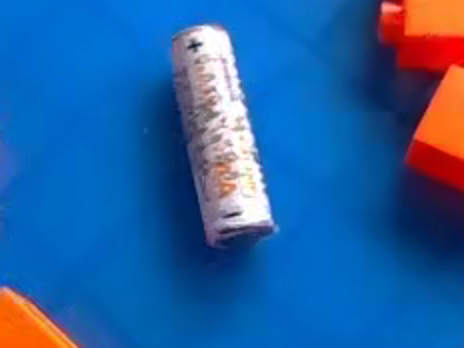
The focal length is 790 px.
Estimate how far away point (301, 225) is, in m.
0.158
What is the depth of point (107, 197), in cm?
16.6
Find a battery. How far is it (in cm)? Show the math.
Pixel: (229, 181)
Edge pixels: (187, 142), (251, 126)
Apparent size = sqrt((251 - 187)^2 + (142 - 126)^2) = 66 px
True size: about 1.3 cm
Distance = focal length * true size / apparent size = 790 * 1.3 / 66 = 15.6 cm
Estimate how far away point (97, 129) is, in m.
0.172
